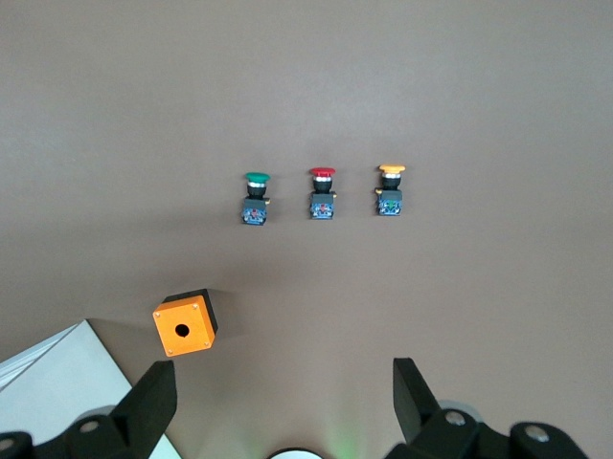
How far ahead, along the approach direction, is the orange box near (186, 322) from the gripper fingers? A rough figure will do. 391 millimeters
Robot, is the red-capped button under 200 millimeters from your finger tips? True or false? false
quick check: the orange box left or right of the tool tip left
